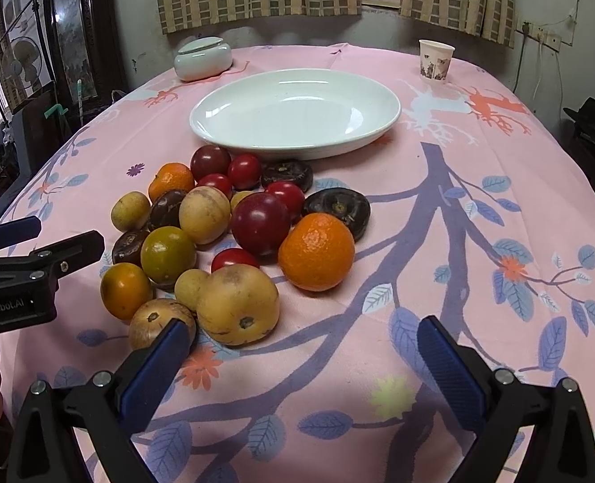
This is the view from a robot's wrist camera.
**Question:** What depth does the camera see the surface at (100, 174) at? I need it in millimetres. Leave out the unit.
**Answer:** 290

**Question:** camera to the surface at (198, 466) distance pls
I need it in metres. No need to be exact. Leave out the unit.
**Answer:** 0.10

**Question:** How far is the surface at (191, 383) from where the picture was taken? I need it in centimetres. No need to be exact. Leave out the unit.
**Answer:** 13

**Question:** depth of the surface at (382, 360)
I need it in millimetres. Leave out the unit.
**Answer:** 137

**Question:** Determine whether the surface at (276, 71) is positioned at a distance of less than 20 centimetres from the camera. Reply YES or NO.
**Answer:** NO.

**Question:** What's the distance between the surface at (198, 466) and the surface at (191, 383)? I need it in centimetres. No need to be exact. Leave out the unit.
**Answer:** 5

